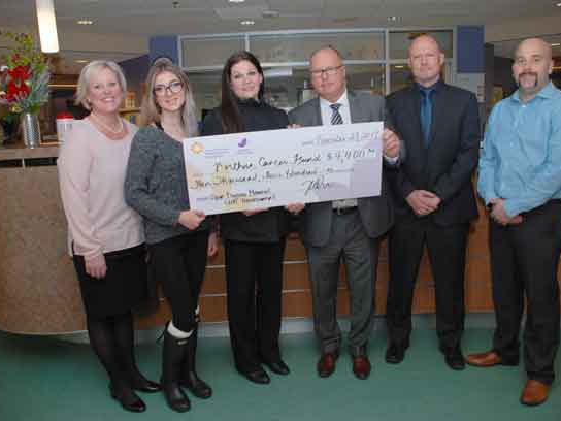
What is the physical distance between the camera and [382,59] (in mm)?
9214

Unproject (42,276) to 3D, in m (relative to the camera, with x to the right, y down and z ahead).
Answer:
(-1.34, 0.37, 2.90)

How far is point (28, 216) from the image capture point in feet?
9.23

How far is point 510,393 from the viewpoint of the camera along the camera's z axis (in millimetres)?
2455

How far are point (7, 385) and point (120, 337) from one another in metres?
0.84

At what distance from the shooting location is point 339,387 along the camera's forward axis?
261 centimetres

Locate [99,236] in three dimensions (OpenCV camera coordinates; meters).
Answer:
(-0.80, 0.12, 2.27)

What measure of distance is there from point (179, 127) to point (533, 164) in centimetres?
160

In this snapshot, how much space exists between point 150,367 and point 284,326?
0.88 m

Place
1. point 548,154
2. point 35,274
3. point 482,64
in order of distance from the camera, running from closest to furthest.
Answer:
point 548,154, point 35,274, point 482,64

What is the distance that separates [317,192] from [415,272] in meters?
0.76

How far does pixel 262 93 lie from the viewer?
248cm

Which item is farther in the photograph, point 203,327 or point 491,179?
point 203,327

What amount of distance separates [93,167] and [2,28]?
9.25m

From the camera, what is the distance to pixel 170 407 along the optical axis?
2454 millimetres

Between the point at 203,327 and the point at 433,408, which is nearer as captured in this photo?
the point at 433,408

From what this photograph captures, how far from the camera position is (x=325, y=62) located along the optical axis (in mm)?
2405

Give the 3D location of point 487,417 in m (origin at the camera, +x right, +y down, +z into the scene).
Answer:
(0.93, 0.93, 2.28)

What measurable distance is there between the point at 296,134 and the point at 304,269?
1203 millimetres

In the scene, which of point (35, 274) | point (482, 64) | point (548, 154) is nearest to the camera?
point (548, 154)

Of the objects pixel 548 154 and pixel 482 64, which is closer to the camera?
pixel 548 154

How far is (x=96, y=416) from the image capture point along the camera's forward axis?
2458 mm

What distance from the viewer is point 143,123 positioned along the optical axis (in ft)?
7.43
